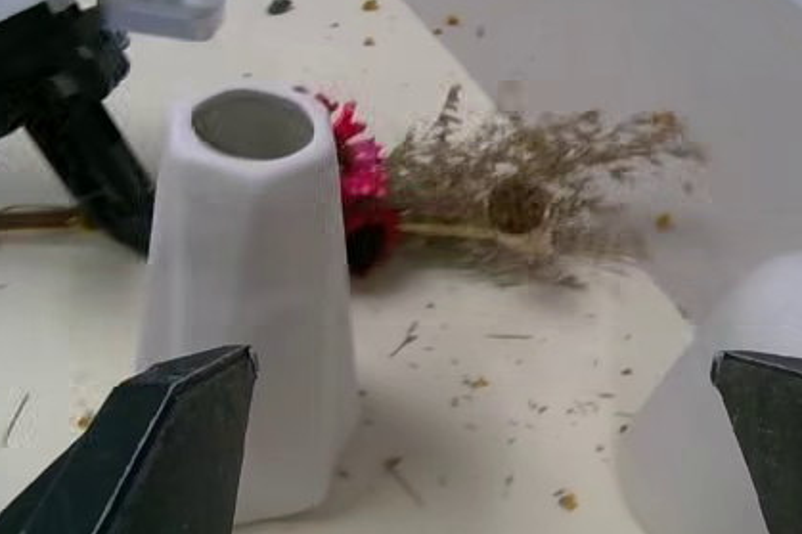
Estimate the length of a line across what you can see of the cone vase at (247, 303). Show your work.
True span ≈ 5.8 cm
Endpoints: (144, 311), (348, 296)
Span in pixels = √((348 − 144)² + (311 − 296)²) = 205 px
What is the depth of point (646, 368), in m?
0.36
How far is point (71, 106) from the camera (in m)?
0.29
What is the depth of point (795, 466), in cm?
8.6
